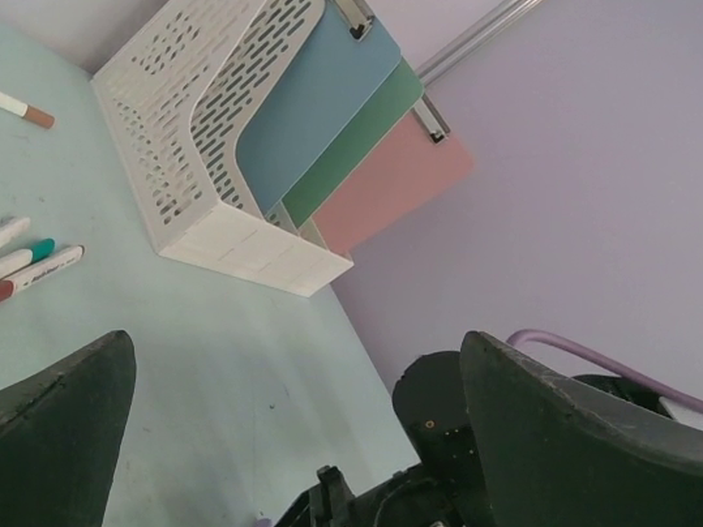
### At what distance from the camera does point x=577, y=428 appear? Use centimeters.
around 9.0 cm

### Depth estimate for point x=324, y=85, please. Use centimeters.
around 60.7 cm

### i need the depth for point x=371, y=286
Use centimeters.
around 98.8 cm

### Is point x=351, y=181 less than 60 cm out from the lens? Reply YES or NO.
NO

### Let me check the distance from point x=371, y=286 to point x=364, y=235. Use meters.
around 0.193 m

